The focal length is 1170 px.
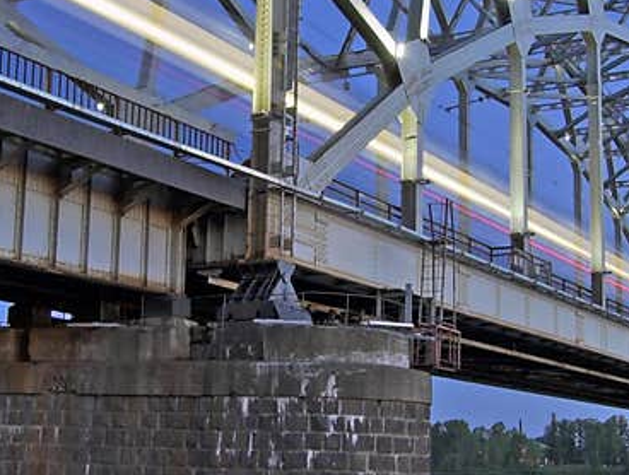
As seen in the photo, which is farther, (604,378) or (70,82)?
(604,378)

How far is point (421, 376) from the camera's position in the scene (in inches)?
890

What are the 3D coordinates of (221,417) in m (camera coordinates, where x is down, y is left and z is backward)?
(3.33, 1.72, -21.44)

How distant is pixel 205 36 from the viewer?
3250 centimetres

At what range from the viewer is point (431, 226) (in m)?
31.9

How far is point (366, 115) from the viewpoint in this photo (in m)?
29.3

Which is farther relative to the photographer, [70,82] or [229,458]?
[70,82]

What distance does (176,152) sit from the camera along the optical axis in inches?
939

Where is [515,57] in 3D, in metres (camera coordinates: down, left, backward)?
(-5.81, -6.49, -38.77)

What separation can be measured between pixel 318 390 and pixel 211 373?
2.04 metres

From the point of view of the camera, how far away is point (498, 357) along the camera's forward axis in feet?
144

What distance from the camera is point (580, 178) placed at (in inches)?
2708

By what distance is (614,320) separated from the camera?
145ft

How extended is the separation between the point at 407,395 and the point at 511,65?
63.9ft

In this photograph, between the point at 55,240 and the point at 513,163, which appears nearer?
the point at 55,240

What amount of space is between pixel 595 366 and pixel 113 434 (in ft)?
99.9

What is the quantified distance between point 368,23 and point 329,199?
17.9 feet

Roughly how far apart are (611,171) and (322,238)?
54.3 m

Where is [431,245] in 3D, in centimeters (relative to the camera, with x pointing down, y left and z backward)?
(22, -304, -3078)

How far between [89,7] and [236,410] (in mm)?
14605

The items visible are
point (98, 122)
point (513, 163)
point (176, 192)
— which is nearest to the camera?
point (98, 122)

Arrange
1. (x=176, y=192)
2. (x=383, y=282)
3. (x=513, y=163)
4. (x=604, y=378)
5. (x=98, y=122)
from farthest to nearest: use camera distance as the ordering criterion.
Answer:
1. (x=604, y=378)
2. (x=513, y=163)
3. (x=383, y=282)
4. (x=176, y=192)
5. (x=98, y=122)

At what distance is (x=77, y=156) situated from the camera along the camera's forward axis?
852 inches
